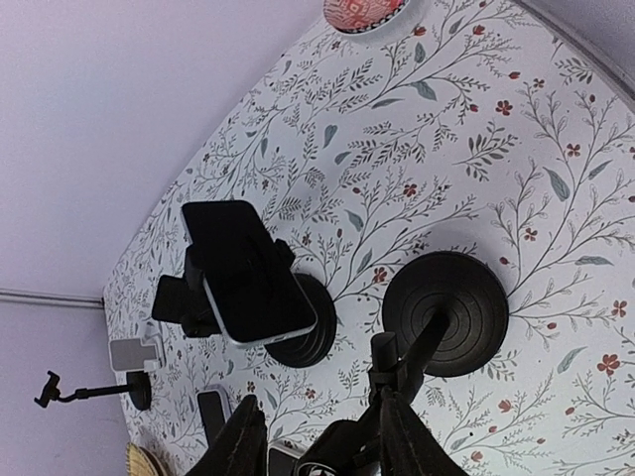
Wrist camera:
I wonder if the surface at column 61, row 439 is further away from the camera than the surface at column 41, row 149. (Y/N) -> Y.
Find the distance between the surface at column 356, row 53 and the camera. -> Approximately 39.6 cm.
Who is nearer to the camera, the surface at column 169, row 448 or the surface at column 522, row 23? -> The surface at column 522, row 23.
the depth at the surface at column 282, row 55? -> Approximately 51.0 cm.
